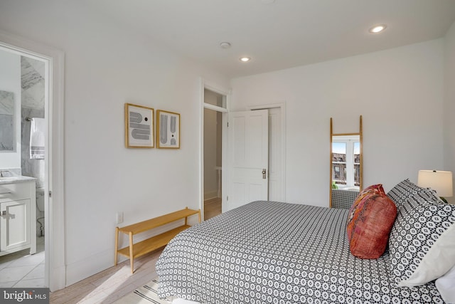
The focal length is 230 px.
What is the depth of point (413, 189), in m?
1.561
